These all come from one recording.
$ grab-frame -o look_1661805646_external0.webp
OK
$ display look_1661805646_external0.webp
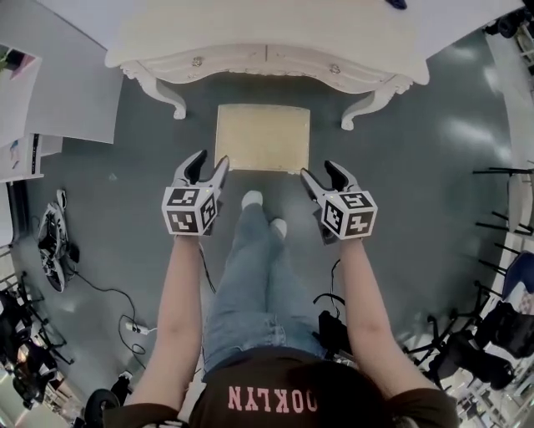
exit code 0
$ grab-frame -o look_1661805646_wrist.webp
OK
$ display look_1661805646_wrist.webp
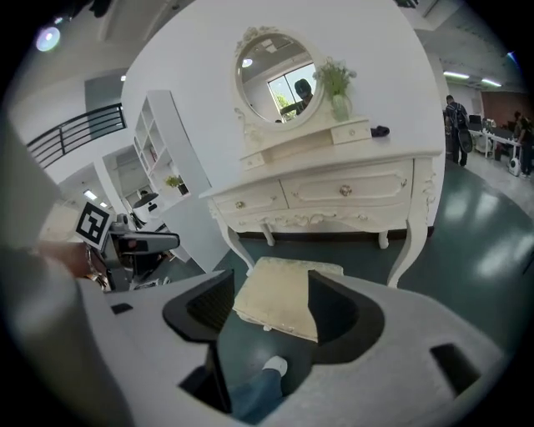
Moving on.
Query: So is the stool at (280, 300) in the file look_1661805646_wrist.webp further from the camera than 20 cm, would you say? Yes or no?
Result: yes
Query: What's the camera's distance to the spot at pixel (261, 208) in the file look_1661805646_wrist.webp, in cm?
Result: 51.3 cm
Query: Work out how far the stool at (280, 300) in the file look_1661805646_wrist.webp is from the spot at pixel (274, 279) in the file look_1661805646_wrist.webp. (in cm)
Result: 8.0 cm
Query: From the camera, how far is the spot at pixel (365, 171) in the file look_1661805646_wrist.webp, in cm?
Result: 26.2 cm
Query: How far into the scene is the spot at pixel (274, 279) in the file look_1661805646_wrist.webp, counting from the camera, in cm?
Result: 41.4 cm
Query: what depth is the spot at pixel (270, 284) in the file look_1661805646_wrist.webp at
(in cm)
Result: 40.4 cm
